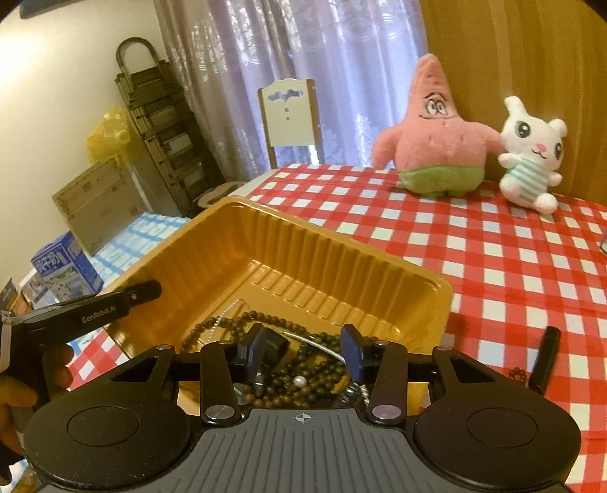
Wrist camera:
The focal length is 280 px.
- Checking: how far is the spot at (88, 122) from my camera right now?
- 4.4 feet
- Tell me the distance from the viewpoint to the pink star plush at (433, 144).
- 1.2 feet
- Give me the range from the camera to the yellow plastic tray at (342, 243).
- 0.9 feet
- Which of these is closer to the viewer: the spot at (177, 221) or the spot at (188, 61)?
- the spot at (177, 221)
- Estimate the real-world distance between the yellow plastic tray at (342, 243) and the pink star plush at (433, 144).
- 0.8 feet
